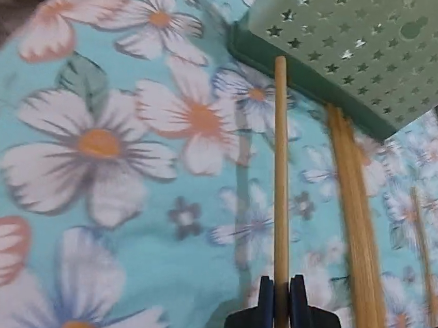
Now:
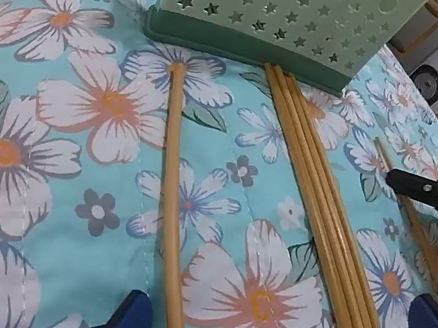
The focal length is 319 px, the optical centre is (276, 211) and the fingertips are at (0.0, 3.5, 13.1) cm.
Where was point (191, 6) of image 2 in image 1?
[277, 37]
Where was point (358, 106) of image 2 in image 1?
[397, 156]
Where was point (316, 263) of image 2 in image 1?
[350, 295]
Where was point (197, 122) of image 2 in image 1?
[271, 150]
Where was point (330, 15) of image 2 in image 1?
[395, 73]
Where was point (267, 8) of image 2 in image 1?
[344, 54]
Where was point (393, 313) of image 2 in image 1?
out of view
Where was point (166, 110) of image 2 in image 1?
[247, 132]
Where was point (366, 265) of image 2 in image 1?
[386, 305]
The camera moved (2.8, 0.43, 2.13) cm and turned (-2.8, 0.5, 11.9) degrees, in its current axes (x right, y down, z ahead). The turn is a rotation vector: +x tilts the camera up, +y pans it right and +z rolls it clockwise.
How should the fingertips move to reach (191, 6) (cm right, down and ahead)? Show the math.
Same point in image 1: (277, 37)
Lens distortion: too large to triangulate
Depth ≈ 16.9 cm
Right of the camera ≈ -5.5 cm
Down from the camera ≈ -13.2 cm
From the fingertips = (right, down, depth) − fingertips = (-5.5, -13.2, 16.9) − (0.0, 3.5, 13.1) = (-5.5, -16.7, 3.8) cm
Is that point where the fingertips would close? no
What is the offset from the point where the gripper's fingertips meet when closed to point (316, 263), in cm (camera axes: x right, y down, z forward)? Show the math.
Same point in image 1: (350, 295)
Lens distortion: too large to triangulate
Depth ≈ 15.4 cm
Right of the camera = (x − centre x) × depth ÷ focal length = (316 − 276) × 15.4 ÷ 319 = 1.9 cm
Down from the camera = (y − centre y) × depth ÷ focal length = (263 − 211) × 15.4 ÷ 319 = 2.5 cm
From the fingertips = (right, down, depth) − fingertips = (1.9, 2.5, 15.4) − (0.0, 3.5, 13.1) = (1.9, -1.0, 2.3) cm
Is that point where the fingertips would close? no
